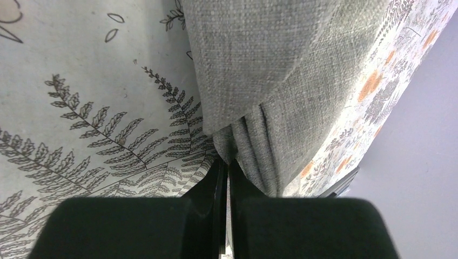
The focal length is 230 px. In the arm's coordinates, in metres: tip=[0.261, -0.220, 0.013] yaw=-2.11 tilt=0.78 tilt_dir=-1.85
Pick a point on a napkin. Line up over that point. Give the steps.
Napkin: pixel (270, 65)
Spot straight below the gripper: (222, 157)
Error right in the image ≈ 0.001 m
Error up in the image ≈ 0.072 m
Image right, in the arm's axes = (cos(yaw), sin(yaw)) = (cos(-2.11), sin(-2.11)) = (-0.513, -0.858)
Image up, in the arm's axes = (-sin(yaw), cos(yaw)) = (0.858, -0.513)
Move = error right * image right + error up * image up = 0.001 * (-0.513, -0.858) + 0.072 * (0.858, -0.513) = (0.061, -0.038) m
Target = tip + move = (0.261, -0.220) + (0.061, -0.038) = (0.322, -0.258) m
Distance to move = sqrt(0.061^2 + (-0.038)^2) = 0.072 m
Lined up before moving (within 0.02 m)? 0.072 >= 0.02, so no
